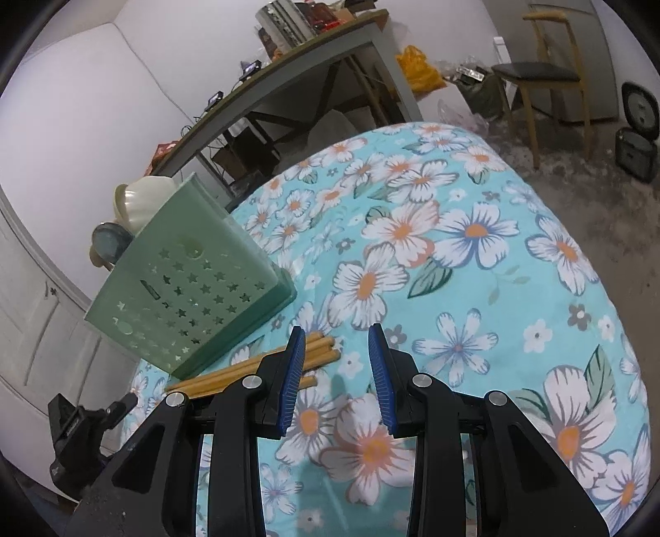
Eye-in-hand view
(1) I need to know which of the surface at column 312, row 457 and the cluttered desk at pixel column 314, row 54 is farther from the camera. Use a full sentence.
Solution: In this photo, of the surface at column 312, row 457 and the cluttered desk at pixel column 314, row 54, the more distant one is the cluttered desk at pixel column 314, row 54.
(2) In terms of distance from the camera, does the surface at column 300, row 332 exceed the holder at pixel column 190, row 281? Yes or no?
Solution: No
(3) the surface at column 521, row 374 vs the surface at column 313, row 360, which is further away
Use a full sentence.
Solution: Comparing the surface at column 521, row 374 with the surface at column 313, row 360, the object at greater depth is the surface at column 313, row 360.
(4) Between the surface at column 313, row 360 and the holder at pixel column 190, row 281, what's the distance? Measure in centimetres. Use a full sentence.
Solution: The estimated distance from the holder at pixel column 190, row 281 to the surface at column 313, row 360 is 12.0 centimetres.
